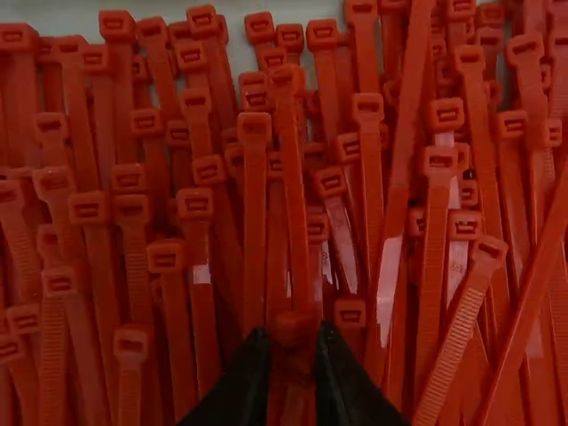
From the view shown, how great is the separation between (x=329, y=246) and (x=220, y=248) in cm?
3.1

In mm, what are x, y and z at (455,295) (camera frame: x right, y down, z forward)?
(45, 22, 95)

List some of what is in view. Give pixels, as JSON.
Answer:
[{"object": "tie", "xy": [293, 377]}]

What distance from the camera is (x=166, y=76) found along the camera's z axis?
10.6cm

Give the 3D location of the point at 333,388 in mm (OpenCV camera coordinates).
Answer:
(8, 35, 70)

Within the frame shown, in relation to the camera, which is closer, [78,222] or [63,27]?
[78,222]

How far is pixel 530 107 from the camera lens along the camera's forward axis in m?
0.10

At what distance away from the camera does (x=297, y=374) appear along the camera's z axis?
9.2cm

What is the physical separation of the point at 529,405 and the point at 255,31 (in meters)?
0.14

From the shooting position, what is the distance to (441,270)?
93 mm

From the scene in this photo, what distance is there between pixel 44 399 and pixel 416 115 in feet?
0.43

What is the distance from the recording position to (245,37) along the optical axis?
0.11m

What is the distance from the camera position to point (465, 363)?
98 millimetres

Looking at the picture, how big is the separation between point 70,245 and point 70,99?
0.05m

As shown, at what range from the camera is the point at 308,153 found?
102 millimetres

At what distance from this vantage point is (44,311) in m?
0.09
